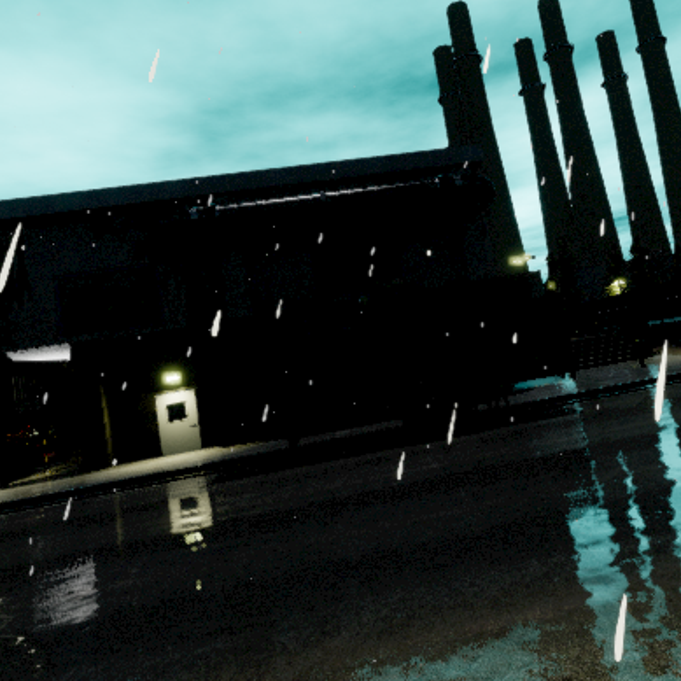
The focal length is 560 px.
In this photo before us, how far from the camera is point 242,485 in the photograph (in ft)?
49.7

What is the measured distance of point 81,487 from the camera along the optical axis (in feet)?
61.0

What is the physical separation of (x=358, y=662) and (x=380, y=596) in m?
1.32

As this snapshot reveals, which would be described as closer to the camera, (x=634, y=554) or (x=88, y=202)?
(x=634, y=554)

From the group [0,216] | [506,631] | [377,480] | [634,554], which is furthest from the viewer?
[0,216]

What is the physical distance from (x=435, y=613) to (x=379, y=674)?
3.45 ft

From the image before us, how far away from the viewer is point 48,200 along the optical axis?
22651 millimetres

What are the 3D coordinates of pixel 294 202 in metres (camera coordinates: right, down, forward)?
(-1.67, -5.54, 22.13)

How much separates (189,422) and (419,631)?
19.2 m

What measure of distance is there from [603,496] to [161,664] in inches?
241

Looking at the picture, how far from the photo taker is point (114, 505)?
1602 centimetres

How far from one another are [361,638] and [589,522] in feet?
11.5

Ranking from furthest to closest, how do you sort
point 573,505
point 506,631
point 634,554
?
point 573,505 > point 634,554 > point 506,631

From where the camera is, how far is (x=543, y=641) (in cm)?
481

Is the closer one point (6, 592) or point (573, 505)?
point (573, 505)

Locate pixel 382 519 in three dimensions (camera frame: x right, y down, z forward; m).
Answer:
(0.76, 2.90, 9.49)

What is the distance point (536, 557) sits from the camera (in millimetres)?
6565

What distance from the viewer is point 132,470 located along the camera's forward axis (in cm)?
2092

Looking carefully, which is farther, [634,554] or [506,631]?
[634,554]

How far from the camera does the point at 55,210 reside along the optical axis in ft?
74.3

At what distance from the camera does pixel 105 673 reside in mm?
6177

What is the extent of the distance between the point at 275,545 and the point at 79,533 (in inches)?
242

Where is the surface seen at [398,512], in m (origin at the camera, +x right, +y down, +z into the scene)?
(1.05, 2.86, 9.70)
